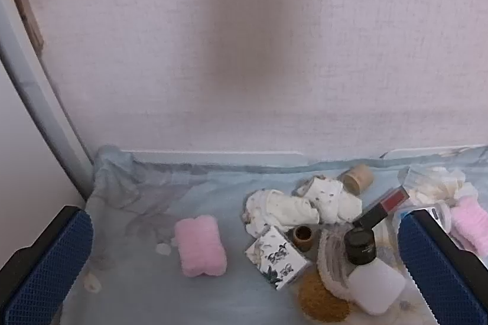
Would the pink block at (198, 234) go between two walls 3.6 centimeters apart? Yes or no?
no
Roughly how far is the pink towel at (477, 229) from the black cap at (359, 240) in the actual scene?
A string stretched from the pink towel at (477, 229) to the black cap at (359, 240) would measure 17.6 centimeters.
